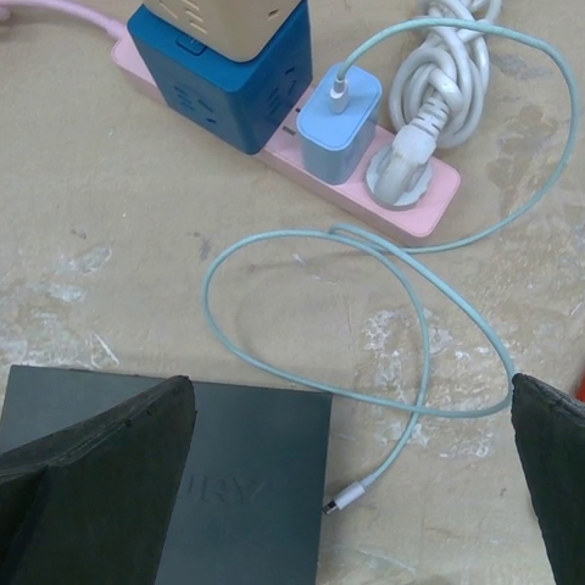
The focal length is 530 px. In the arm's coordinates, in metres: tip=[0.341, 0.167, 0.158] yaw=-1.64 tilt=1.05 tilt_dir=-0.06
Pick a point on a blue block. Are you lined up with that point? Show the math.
Blue block: at (233, 96)
Going straight down, the gripper lands at: (355, 409)
Error right in the image ≈ -0.052 m
Error up in the image ≈ 0.128 m
Image right, in the arm's axes = (cos(yaw), sin(yaw)) = (cos(-1.64), sin(-1.64)) = (-0.069, -0.998)
Image up, in the arm's axes = (-sin(yaw), cos(yaw)) = (0.998, -0.069)
Move = error right × image right + error up × image up = -0.052 × (-0.069, -0.998) + 0.128 × (0.998, -0.069) = (0.131, 0.043) m
Target = tip + move = (0.341, 0.167) + (0.131, 0.043) = (0.472, 0.210) m
Length of the move = √(0.131² + 0.043²) = 0.138 m
Lined up (within 0.02 m)? 0.138 ≥ 0.02, so no
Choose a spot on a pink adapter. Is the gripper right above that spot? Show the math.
Pink adapter: at (408, 226)
Going straight down, the gripper lands at: (355, 409)
Error right in the image ≈ 0.028 m
Error up in the image ≈ 0.092 m
Image right, in the arm's axes = (cos(yaw), sin(yaw)) = (cos(-1.64), sin(-1.64)) = (-0.069, -0.998)
Image up, in the arm's axes = (-sin(yaw), cos(yaw)) = (0.998, -0.069)
Move = error right × image right + error up × image up = 0.028 × (-0.069, -0.998) + 0.092 × (0.998, -0.069) = (0.090, -0.034) m
Target = tip + move = (0.341, 0.167) + (0.090, -0.034) = (0.431, 0.133) m
Length of the move = √(0.090² + (-0.034)²) = 0.096 m
Lined up (within 0.02 m)? 0.096 ≥ 0.02, so no
